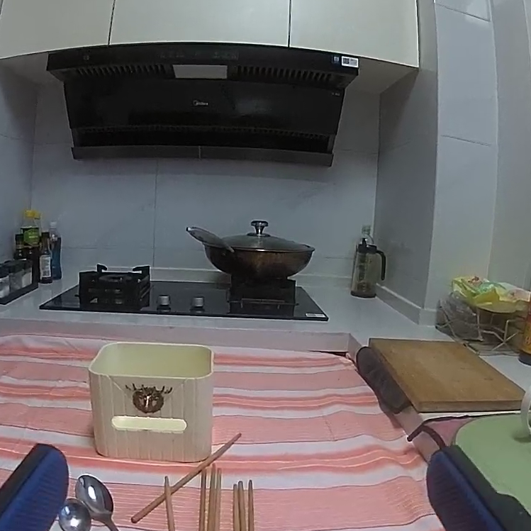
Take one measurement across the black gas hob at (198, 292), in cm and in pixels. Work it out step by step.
Real span ≈ 70.2 cm
Edges: (73, 287), (310, 297)
Apparent span = √((310 - 73)² + (297 - 287)²) = 237 px
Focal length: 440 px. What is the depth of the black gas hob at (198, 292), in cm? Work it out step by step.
Distance from the camera = focal length × real span / apparent span = 440 × 70.2 / 237 = 130.3 cm
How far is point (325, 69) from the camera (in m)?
1.039
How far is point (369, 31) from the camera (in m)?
1.002
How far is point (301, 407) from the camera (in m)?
0.724
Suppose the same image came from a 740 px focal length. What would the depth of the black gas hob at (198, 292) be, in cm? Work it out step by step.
Distance from the camera = focal length × real span / apparent span = 740 × 70.2 / 237 = 219.2 cm
